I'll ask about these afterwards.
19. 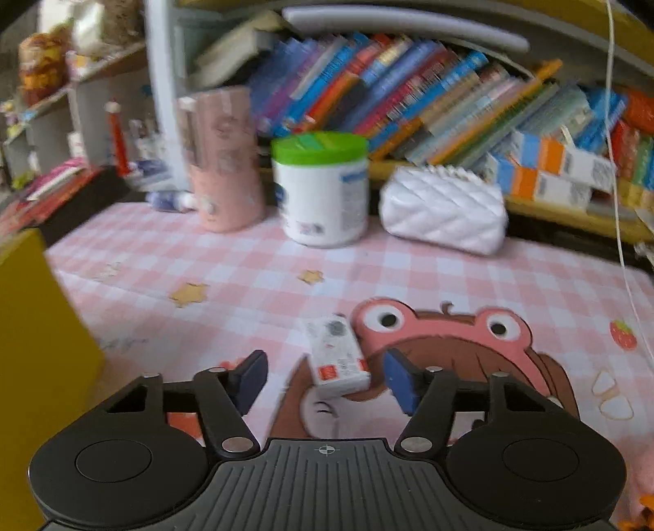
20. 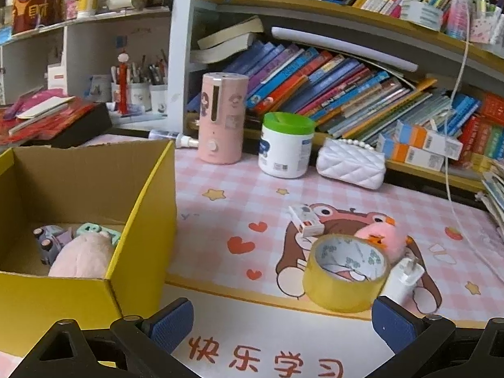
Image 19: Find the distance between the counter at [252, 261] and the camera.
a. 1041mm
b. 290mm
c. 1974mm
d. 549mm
b. 290mm
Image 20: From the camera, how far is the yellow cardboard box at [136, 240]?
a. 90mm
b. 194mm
b. 194mm
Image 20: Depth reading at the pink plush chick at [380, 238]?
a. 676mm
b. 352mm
b. 352mm
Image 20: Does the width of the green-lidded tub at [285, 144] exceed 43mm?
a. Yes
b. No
a. Yes
